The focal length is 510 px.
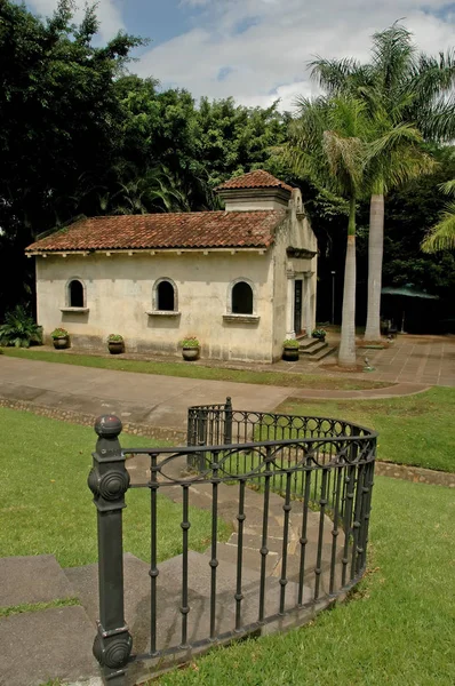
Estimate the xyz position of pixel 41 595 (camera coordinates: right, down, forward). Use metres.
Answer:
(-1.14, 1.54, 3.09)

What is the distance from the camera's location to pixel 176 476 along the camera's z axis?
7711 mm

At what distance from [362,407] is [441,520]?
5.46m

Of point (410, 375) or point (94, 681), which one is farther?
point (410, 375)

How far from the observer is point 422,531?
17.4 ft

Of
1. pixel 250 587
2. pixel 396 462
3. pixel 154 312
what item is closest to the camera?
pixel 250 587

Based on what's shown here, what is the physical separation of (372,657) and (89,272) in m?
18.1

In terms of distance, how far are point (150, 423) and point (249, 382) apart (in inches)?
172

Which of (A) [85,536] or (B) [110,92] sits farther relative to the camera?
(B) [110,92]

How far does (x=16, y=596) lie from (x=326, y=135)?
1341 cm

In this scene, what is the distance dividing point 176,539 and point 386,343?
1776cm

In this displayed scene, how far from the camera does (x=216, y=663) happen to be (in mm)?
2562

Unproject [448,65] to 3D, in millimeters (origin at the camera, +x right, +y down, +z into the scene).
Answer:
(8320, -10427, 19000)

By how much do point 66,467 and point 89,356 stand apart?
11.5 metres

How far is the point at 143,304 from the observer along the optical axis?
1836 centimetres

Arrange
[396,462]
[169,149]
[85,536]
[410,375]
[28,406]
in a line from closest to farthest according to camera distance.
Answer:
[85,536] → [396,462] → [28,406] → [410,375] → [169,149]

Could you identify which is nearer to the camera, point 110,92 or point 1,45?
point 1,45

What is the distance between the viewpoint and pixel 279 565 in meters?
4.05

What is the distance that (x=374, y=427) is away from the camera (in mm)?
9867

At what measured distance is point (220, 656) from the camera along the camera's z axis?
2617mm

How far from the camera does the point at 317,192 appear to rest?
25.8 meters

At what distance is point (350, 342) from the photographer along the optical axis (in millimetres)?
16016

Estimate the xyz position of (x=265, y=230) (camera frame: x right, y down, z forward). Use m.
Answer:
(1.23, -3.62, 16.22)
